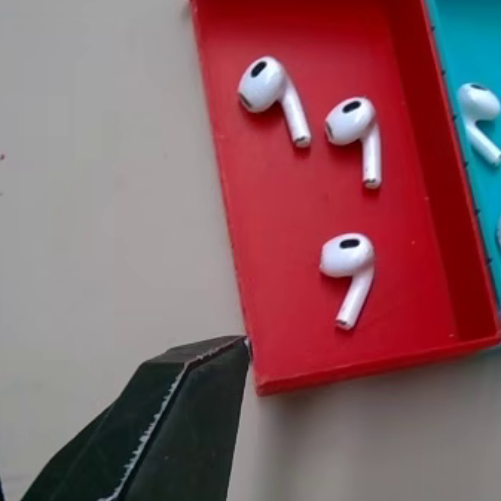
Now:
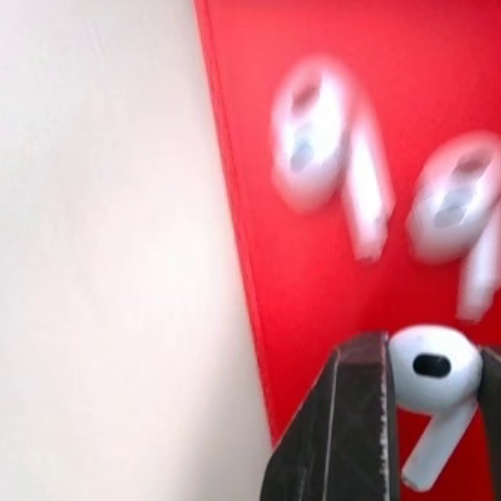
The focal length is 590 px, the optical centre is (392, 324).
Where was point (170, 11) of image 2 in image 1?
[175, 25]
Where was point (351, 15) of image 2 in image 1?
[282, 30]
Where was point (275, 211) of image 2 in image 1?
[237, 130]
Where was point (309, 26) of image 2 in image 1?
[258, 34]
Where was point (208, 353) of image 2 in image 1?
[192, 214]
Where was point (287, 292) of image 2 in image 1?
[245, 176]
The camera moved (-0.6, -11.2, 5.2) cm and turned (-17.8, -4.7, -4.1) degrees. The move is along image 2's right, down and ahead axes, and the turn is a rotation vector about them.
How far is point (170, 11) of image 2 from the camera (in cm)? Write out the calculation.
Same point in image 1: (175, 25)
Lens distortion: small
Corrected for the turn = (175, 25) rotated by (17.8, 4.7, 4.1) degrees = (215, -263)
Parallax in y = -263 - 11 = -274 px
Pixels from centre = -263 - 324 = -587 px
Depth = (focal length * move down - pixels from centre * move ahead) / parallax = (590 * (-11.2) - (-587) * 5.2) / (-274) = (-6608 - (-3052.4)) / (-274) = -3555.6 / (-274) = 13.0 cm
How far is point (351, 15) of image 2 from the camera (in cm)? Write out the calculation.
Same point in image 1: (282, 30)
Lens distortion: small
Corrected for the turn = (282, 30) rotated by (17.8, 4.7, 4.1) degrees = (345, -253)
Parallax in y = -253 - 15 = -268 px
Pixels from centre = -253 - 324 = -577 px
Depth = (focal length * move down - pixels from centre * move ahead) / parallax = (590 * (-11.2) - (-577) * 5.2) / (-268) = (-6608 - (-3000.4)) / (-268) = -3607.6 / (-268) = 13.5 cm
